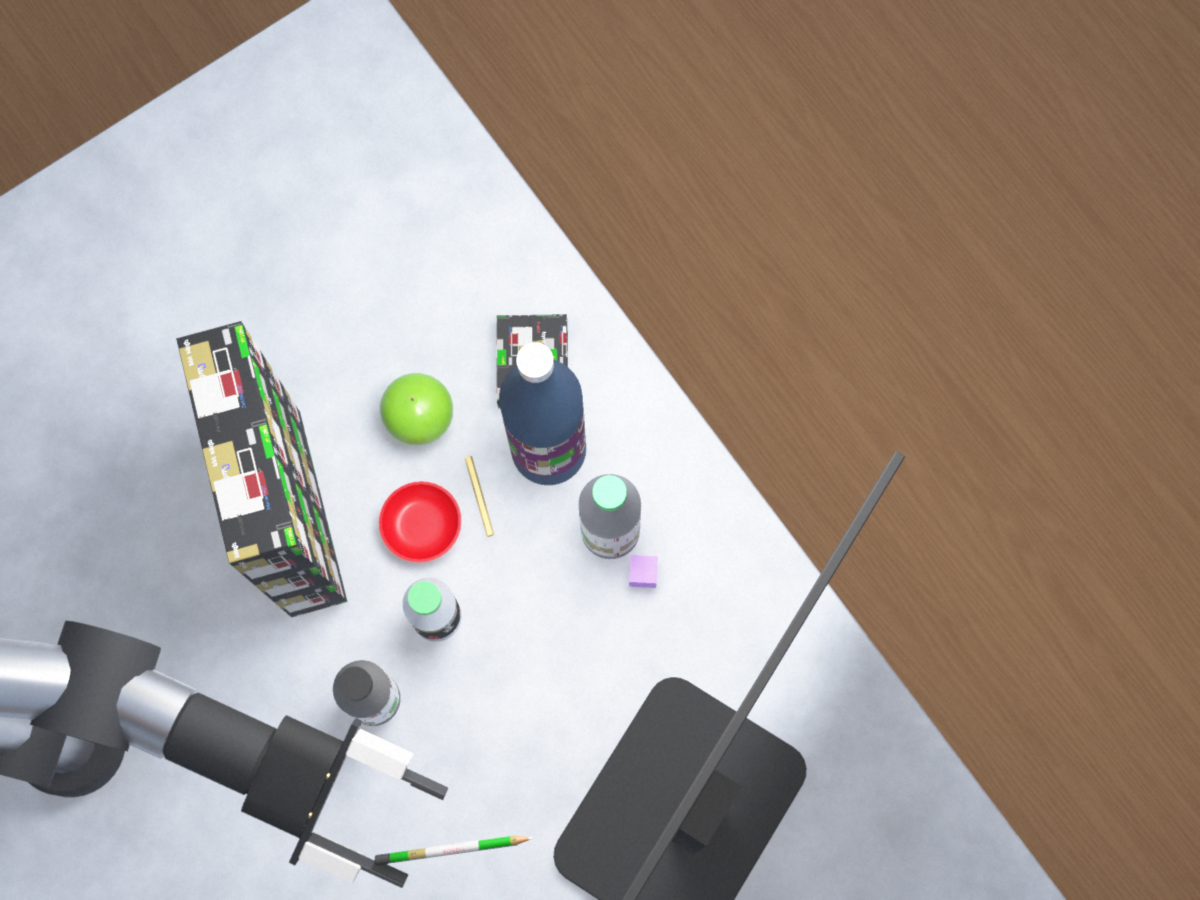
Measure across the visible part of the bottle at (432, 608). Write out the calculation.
Actual size: about 4.7 cm
Edge pixels: (411, 623), (453, 595)
Apparent size = sqrt((453 - 411)^2 + (623 - 595)^2) = 50 px
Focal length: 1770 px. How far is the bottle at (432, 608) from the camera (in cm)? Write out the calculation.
Depth = focal length * actual size / apparent size = 1770 * 4.7 / 50 = 166.4 cm
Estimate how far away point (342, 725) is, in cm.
171.4
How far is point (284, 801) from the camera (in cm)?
135.5
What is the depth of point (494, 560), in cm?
175.2
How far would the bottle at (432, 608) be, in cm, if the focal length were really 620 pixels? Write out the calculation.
Depth = focal length * actual size / apparent size = 620 * 4.7 / 50 = 58.3 cm
